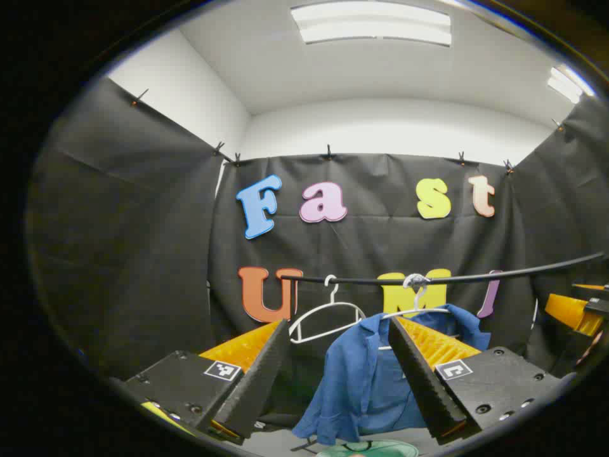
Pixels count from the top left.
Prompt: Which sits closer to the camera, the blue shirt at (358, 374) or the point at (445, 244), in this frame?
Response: the blue shirt at (358, 374)

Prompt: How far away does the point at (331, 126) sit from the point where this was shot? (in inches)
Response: 80 in

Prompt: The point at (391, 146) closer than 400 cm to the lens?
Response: yes

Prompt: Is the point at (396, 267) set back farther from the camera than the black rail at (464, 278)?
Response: yes

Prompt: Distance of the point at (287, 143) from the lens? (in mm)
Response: 2111 mm

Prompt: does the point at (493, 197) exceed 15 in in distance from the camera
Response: yes

